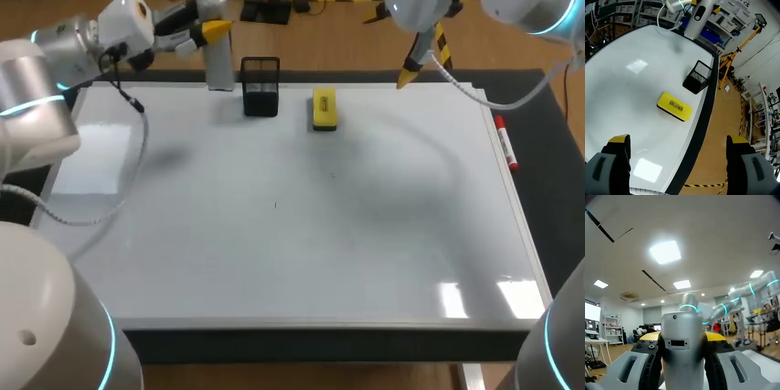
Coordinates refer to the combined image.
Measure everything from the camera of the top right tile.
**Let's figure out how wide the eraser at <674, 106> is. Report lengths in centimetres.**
5.1 centimetres

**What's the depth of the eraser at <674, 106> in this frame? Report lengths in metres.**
The depth is 0.264 metres.

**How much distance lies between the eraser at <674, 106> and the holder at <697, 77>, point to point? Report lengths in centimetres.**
I'd say 12.0 centimetres.

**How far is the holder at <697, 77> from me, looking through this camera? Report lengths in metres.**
Estimated at 0.268 metres.

